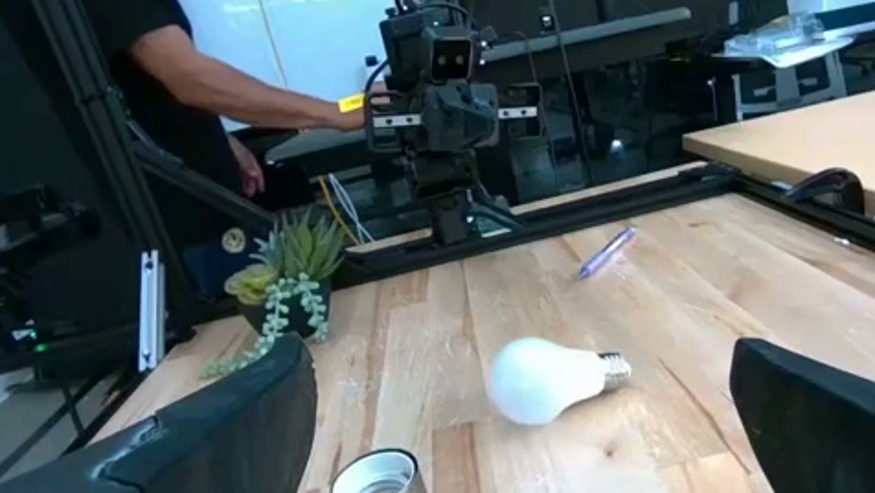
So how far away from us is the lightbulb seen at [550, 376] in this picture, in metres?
0.394 m
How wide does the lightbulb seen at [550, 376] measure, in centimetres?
4.6 cm
